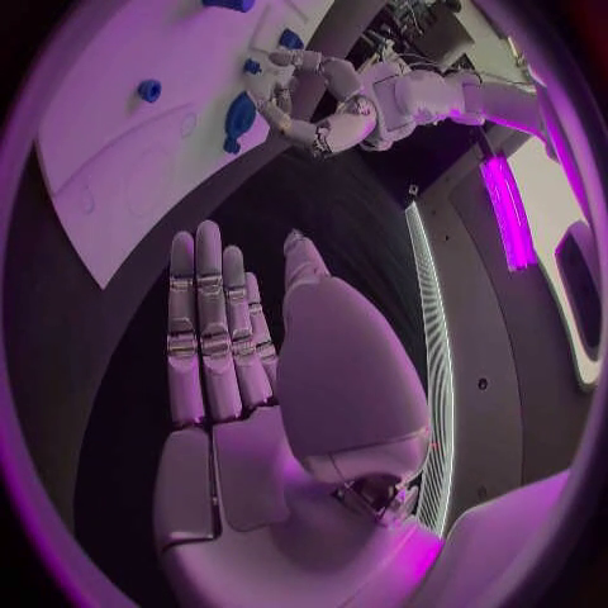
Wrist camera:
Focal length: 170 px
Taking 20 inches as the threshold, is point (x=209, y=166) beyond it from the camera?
No.
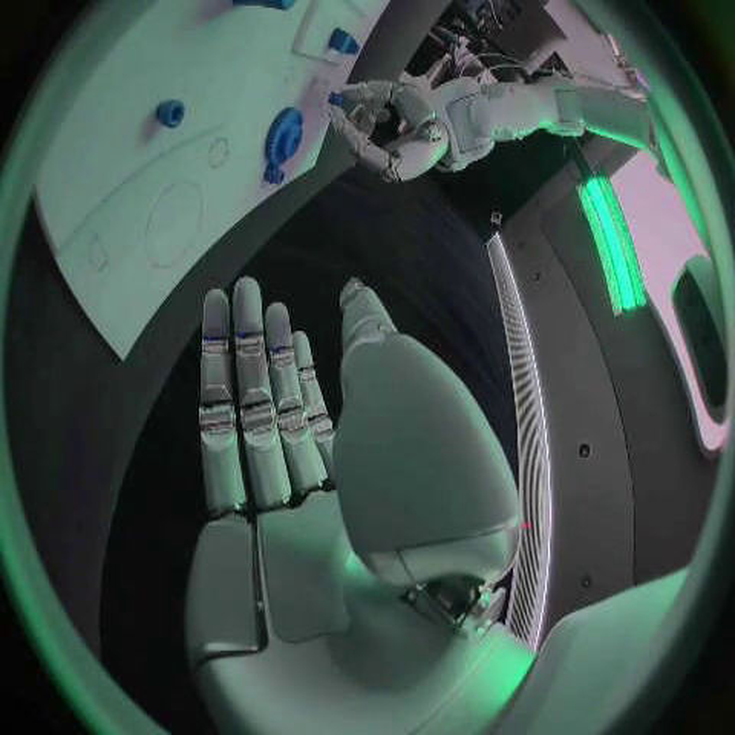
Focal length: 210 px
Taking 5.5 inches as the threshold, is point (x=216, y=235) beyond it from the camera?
Yes.
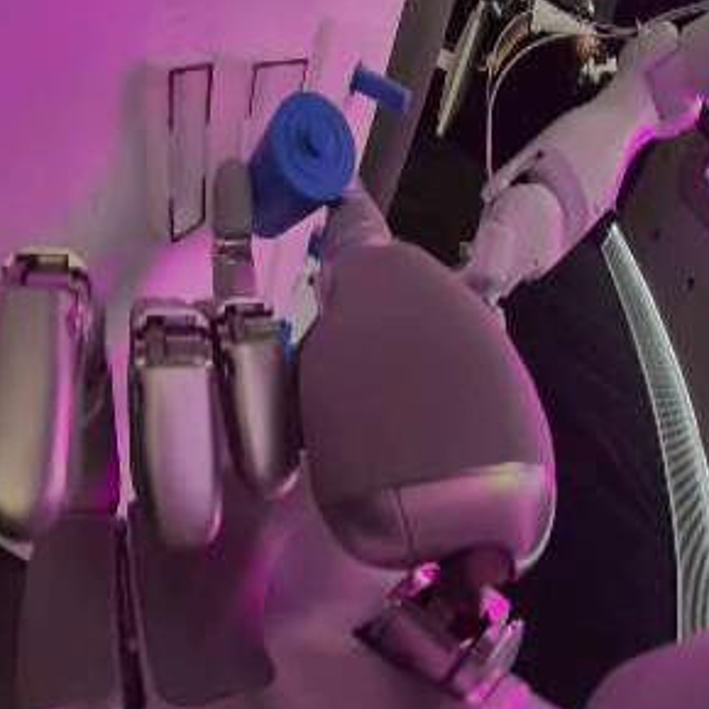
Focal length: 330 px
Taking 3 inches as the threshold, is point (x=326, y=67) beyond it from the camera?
Yes.
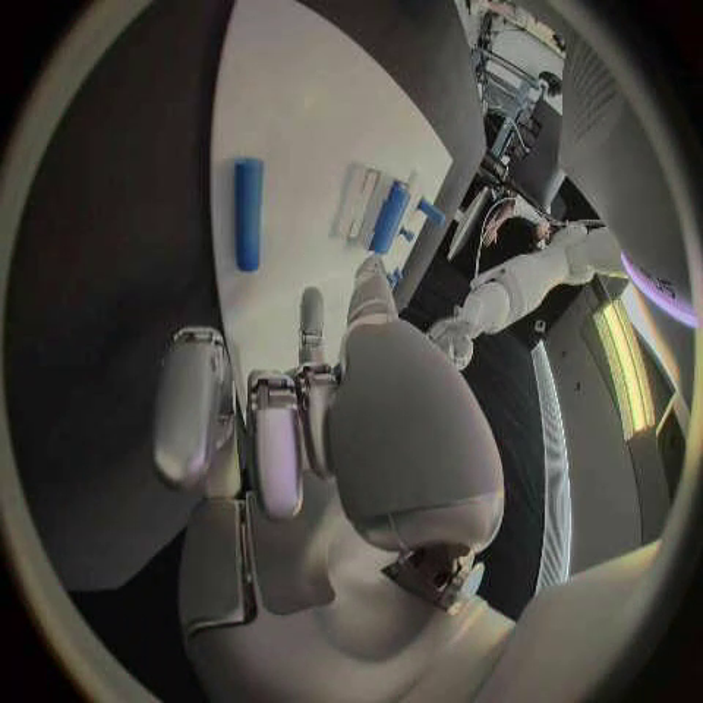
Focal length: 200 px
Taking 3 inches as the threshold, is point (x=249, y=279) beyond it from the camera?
Yes.
